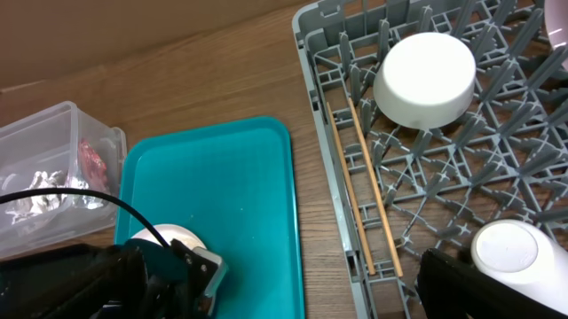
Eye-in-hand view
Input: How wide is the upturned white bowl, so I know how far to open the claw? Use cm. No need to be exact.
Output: 10 cm
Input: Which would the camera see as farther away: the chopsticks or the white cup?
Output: the chopsticks
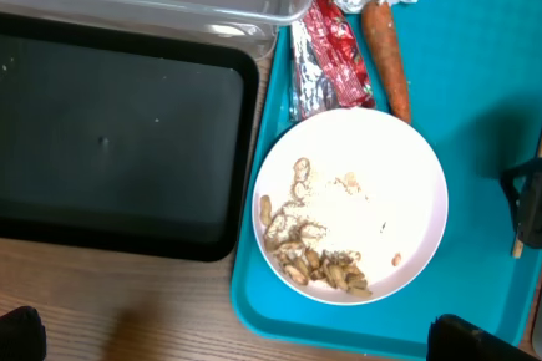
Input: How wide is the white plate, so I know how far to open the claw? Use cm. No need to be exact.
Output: 18 cm
